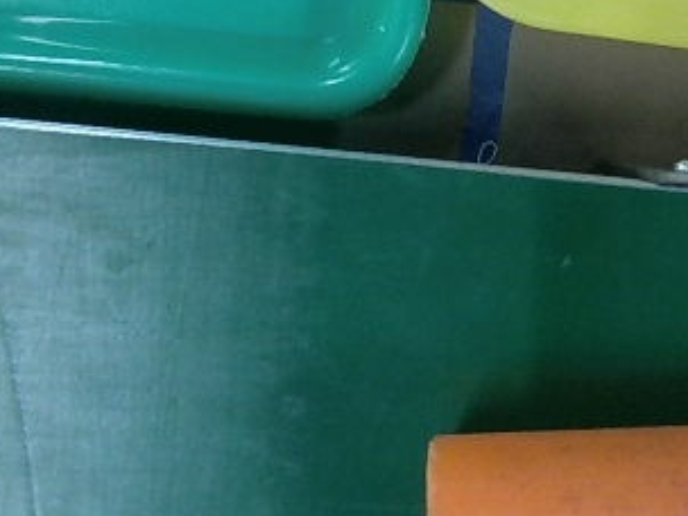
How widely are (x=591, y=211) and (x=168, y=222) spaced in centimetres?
9.1

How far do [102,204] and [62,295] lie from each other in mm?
22

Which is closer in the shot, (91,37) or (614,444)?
(614,444)

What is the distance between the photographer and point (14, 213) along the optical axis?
235 mm

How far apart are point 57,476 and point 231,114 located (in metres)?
0.10

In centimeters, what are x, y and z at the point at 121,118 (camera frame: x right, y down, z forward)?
(-6.0, -3.8, 29.3)

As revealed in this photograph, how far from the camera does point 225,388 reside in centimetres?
23.5

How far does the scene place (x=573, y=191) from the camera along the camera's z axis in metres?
0.22

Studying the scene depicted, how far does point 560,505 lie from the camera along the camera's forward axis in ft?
0.65

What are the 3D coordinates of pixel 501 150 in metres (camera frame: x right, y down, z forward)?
(0.044, -0.030, 0.291)

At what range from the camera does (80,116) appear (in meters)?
0.29

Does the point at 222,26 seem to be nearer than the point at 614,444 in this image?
No

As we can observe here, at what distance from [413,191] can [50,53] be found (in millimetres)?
111

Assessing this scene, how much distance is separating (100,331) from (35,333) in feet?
0.05

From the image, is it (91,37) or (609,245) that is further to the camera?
(91,37)

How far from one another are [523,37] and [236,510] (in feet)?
0.48

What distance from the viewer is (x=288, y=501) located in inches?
9.33

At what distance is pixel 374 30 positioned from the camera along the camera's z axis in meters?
0.27

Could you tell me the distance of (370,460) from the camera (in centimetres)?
23.4

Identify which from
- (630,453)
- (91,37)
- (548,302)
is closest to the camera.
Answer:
(630,453)

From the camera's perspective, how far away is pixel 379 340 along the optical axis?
0.755 ft

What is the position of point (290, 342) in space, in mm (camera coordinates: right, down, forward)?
(-11, 18, 232)

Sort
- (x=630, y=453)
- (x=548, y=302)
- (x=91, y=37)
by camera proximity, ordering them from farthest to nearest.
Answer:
(x=91, y=37), (x=548, y=302), (x=630, y=453)
